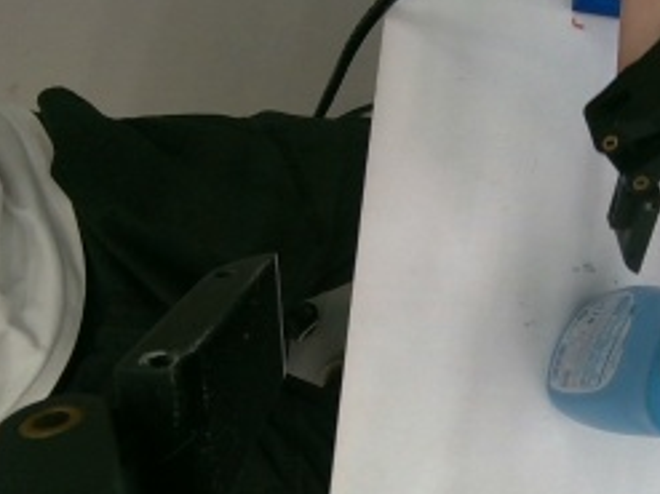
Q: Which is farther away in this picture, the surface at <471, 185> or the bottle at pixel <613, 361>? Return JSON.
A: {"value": "surface at <471, 185>"}
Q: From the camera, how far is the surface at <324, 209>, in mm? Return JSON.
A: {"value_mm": 537}
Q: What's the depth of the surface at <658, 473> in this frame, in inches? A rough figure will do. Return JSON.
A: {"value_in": 14}
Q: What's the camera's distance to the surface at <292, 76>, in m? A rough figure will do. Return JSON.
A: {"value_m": 1.16}
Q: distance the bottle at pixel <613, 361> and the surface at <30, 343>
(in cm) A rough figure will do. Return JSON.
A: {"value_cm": 42}
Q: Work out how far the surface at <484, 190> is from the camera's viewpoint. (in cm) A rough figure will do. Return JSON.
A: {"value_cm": 40}
